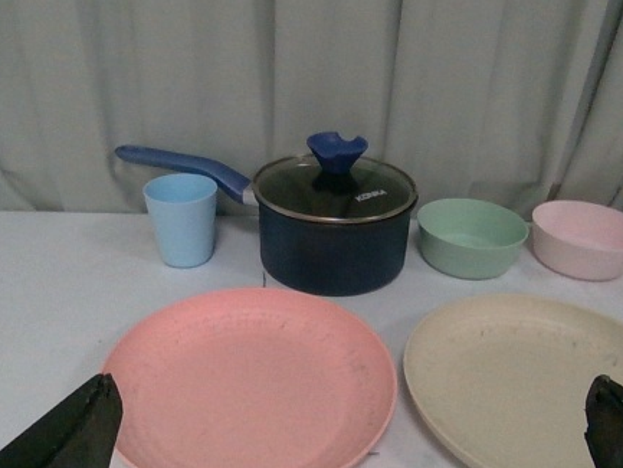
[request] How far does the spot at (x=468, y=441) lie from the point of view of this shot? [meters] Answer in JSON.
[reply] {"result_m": 0.41}
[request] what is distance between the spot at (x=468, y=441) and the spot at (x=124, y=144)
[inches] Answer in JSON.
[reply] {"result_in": 19}
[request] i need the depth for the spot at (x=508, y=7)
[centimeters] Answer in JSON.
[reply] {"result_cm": 59}
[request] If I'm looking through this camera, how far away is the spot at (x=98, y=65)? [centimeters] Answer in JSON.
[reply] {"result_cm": 61}
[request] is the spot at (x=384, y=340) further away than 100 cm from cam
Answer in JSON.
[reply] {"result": false}
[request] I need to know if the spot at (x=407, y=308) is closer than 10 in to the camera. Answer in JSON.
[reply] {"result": false}
